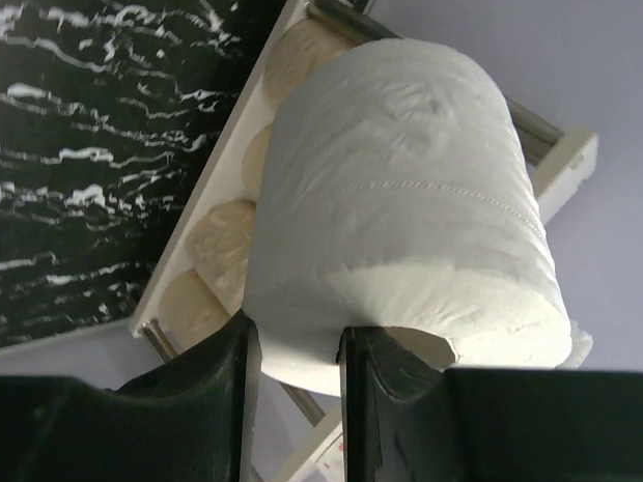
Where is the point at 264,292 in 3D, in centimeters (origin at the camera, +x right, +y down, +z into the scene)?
(-1.4, 1.3, 10.3)

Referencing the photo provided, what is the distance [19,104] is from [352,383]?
1.330 ft

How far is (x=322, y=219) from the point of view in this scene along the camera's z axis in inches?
3.99

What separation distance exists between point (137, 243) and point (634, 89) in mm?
612

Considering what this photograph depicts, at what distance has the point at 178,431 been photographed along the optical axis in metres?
0.054

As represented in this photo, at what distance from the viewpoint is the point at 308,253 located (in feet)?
0.324

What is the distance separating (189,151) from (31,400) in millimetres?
518

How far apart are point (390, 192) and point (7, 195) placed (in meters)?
0.436

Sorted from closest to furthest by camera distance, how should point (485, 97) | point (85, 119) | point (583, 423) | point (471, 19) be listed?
point (583, 423), point (485, 97), point (85, 119), point (471, 19)

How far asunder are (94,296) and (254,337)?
1.792 ft

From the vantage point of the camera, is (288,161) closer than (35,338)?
Yes

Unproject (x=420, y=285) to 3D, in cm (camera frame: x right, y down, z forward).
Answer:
(2.3, 1.0, 9.4)

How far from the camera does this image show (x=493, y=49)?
1.609 ft

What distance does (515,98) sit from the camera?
19.10 inches

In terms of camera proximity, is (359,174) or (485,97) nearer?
(359,174)

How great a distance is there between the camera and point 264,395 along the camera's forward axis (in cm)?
69.4

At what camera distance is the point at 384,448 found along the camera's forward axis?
62mm

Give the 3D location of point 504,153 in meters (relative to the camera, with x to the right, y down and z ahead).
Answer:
(0.052, -0.025, 0.115)

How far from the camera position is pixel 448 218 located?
9.4 cm

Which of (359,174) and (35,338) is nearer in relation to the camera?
(359,174)

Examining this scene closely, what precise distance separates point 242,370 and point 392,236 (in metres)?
0.044

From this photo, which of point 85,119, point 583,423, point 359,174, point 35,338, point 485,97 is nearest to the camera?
point 583,423

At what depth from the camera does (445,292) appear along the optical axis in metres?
0.095
